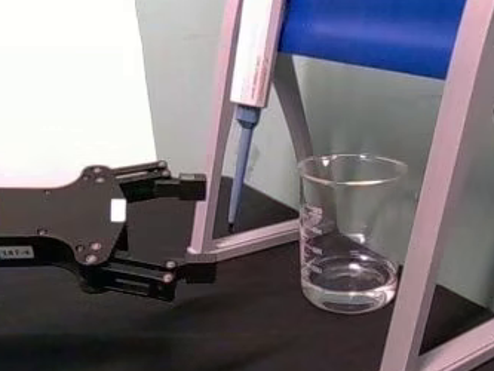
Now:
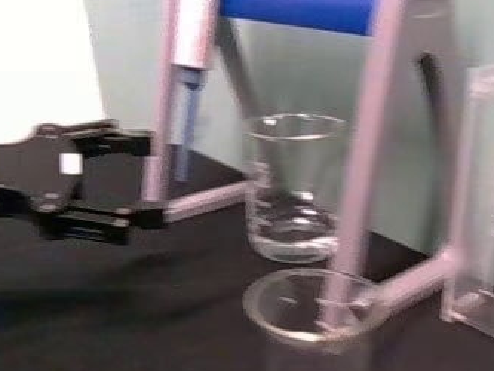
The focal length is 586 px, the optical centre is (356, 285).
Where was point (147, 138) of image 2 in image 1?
[197, 182]
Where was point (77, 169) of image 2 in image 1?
[123, 216]
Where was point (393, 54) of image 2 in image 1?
[470, 100]
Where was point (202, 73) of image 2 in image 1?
[258, 111]
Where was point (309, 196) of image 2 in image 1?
[362, 238]
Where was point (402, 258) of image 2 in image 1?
[462, 313]
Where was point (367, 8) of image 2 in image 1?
[445, 50]
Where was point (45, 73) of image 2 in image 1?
[100, 100]
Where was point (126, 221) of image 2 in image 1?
[173, 276]
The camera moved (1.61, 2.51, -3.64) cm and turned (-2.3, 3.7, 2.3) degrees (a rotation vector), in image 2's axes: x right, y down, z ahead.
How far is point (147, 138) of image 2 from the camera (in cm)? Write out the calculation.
Match in image 1: (197, 182)
Lens distortion: small
Corrected for the turn = (197, 182) rotated by (2.3, -3.7, -2.3) degrees = (150, 163)
Parallax in y = 163 - 138 = 25 px
Pixels from centre = 163 - 285 = -122 px
Depth = (focal length * move down - pixels from centre * move ahead) / parallax = (586 * 2.51 - (-122) * (-3.64)) / 25 = (1470.86 - 444.08) / 25 = 1026.78 / 25 = 41.1 cm
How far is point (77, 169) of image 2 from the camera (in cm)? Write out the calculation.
Match in image 1: (123, 216)
Lens distortion: small
Corrected for the turn = (123, 216) rotated by (2.3, -3.7, -2.3) degrees = (73, 200)
Parallax in y = 200 - 169 = 31 px
Pixels from centre = 200 - 285 = -85 px
Depth = (focal length * move down - pixels from centre * move ahead) / parallax = (586 * 2.51 - (-85) * (-3.64)) / 31 = (1470.86 - 309.4) / 31 = 1161.46 / 31 = 37.5 cm
